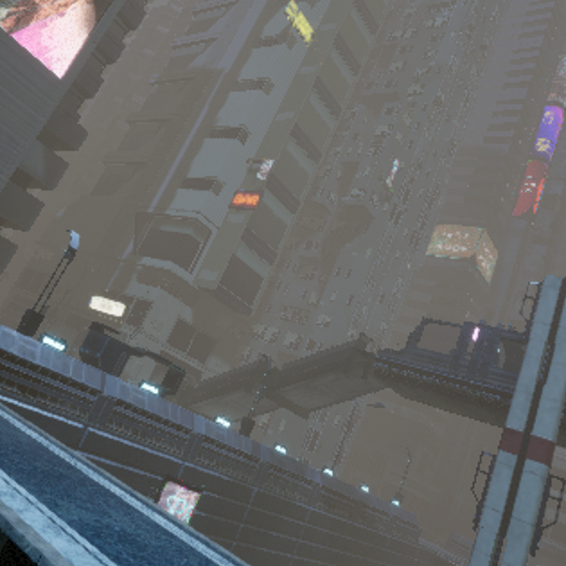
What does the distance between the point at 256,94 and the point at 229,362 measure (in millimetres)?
26611

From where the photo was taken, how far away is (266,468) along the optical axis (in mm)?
33463

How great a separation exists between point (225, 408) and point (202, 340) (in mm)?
13611

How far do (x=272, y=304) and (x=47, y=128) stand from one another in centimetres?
3959

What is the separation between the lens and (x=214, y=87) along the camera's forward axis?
60.4 metres

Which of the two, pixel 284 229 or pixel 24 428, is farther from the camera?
pixel 284 229

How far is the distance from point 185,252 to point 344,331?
20198mm

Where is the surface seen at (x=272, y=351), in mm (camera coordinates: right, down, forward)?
(-1288, 7479, 66598)

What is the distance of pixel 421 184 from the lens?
73.4 metres

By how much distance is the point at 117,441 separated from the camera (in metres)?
24.8

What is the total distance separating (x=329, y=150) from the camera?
7222 centimetres

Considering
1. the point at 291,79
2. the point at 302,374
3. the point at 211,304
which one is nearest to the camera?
the point at 302,374

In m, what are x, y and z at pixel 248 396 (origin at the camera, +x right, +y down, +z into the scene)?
(-2.39, 7.60, 40.48)

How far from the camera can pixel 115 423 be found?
25.4 meters

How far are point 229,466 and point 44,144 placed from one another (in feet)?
72.5

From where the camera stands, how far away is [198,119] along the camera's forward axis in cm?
5910

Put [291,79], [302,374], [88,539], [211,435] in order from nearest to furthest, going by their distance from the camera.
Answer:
[88,539], [211,435], [302,374], [291,79]

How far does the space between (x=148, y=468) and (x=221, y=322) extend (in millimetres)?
45503

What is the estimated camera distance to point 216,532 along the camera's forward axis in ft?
99.8

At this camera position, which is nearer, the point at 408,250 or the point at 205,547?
the point at 205,547

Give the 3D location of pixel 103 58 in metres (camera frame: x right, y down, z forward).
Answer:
(-11.97, -15.02, 36.84)

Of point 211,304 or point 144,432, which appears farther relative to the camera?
point 211,304

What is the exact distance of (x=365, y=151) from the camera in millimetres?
68545
